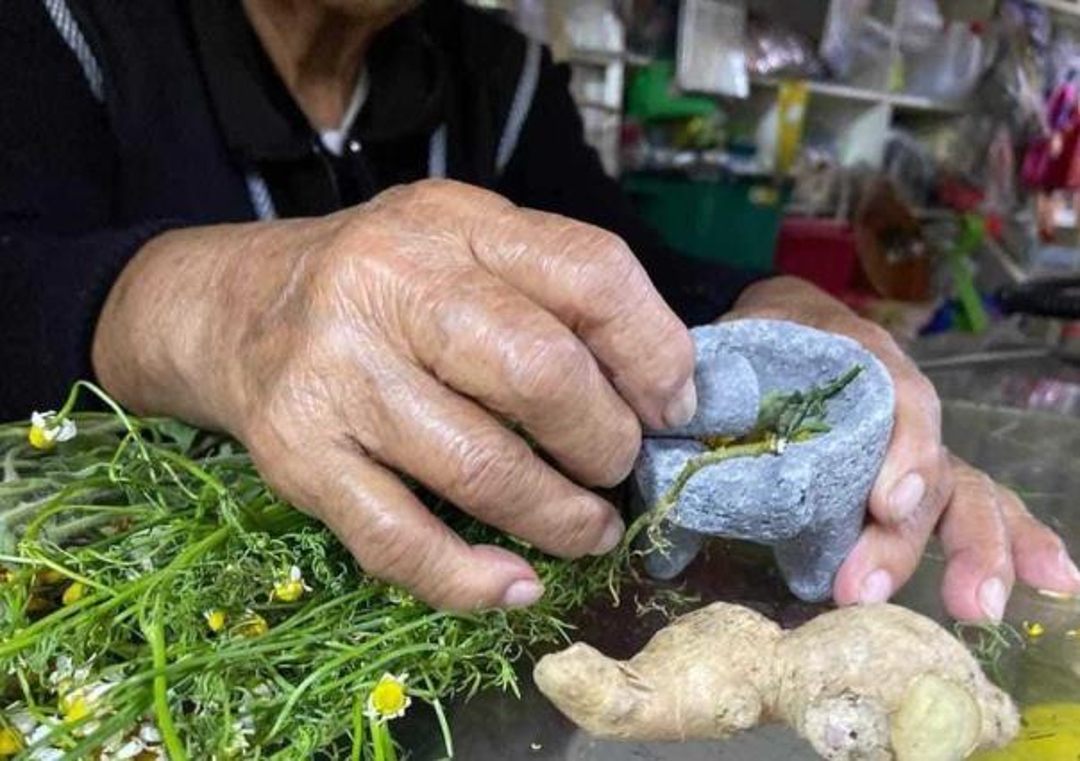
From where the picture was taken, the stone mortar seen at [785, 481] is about 49.3 cm away.
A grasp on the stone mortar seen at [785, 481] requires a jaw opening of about 9.2 cm.
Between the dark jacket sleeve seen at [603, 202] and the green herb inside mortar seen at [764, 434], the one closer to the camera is the green herb inside mortar.
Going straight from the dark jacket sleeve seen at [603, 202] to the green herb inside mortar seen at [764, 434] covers 28.3 cm.
